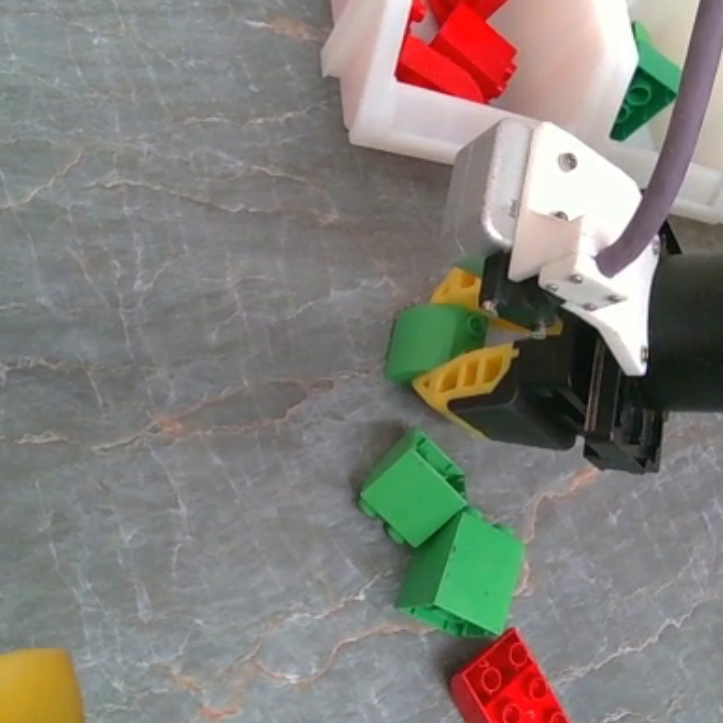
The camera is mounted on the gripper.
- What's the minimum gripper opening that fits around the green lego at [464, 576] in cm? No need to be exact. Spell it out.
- Four centimetres
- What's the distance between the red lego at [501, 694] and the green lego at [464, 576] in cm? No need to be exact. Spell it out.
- Five centimetres
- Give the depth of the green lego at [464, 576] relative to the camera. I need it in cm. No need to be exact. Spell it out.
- Twenty-eight centimetres
